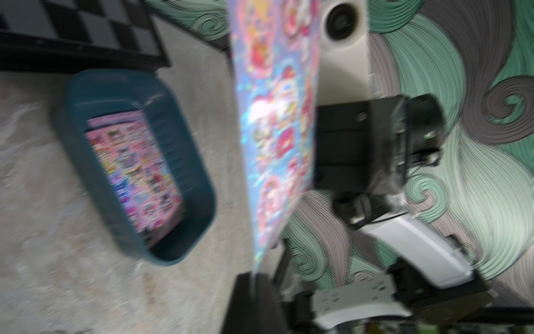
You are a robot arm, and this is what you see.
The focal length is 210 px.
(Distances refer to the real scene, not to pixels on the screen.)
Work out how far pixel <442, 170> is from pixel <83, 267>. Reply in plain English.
It's about 88.0 centimeters.

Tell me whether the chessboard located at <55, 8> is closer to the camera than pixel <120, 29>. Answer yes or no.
Yes.

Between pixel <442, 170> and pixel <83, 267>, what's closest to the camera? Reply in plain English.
I'd say pixel <83, 267>.

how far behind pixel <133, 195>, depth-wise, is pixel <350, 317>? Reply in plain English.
Close to 17.0 centimeters.

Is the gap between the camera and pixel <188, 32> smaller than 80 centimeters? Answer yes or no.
Yes.

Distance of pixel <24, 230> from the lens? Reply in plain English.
18.6 centimeters, roughly.

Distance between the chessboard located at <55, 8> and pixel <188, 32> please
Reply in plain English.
Just about 38.3 centimeters.

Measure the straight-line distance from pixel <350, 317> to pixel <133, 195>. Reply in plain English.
About 49.2 centimeters.

